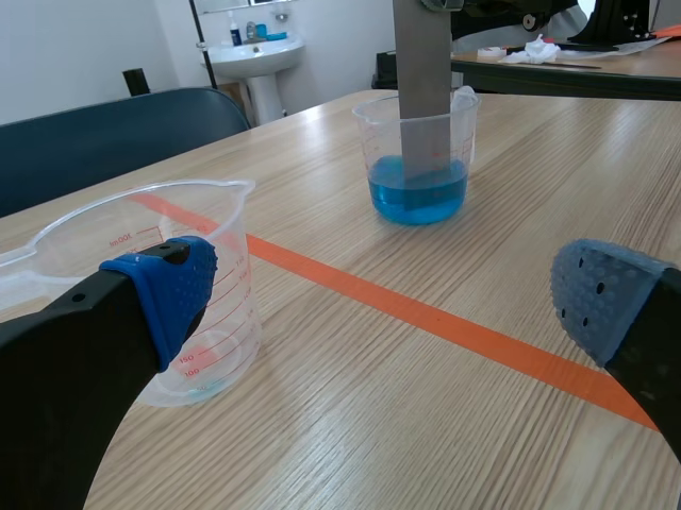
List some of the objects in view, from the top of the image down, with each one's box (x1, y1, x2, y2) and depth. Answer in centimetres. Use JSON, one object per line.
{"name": "blue soap bottle", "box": [229, 11, 243, 47], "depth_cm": 211.4}
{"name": "metal faucet", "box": [244, 21, 267, 45], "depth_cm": 216.1}
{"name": "white sink", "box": [209, 33, 304, 124], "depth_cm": 210.6}
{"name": "white crumpled tissue", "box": [500, 34, 560, 64], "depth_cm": 84.4}
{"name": "white crumpled tissue", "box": [450, 86, 479, 164], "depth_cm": 31.5}
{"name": "clear plastic measuring cup", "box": [353, 87, 480, 224], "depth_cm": 29.8}
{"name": "dark blue chair", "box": [0, 88, 250, 217], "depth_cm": 52.2}
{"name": "blue liquid", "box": [368, 156, 467, 225], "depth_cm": 31.2}
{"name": "clear plastic measuring cup", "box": [0, 181, 261, 407], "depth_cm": 19.4}
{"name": "orange tape strip", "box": [133, 194, 655, 429], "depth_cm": 18.2}

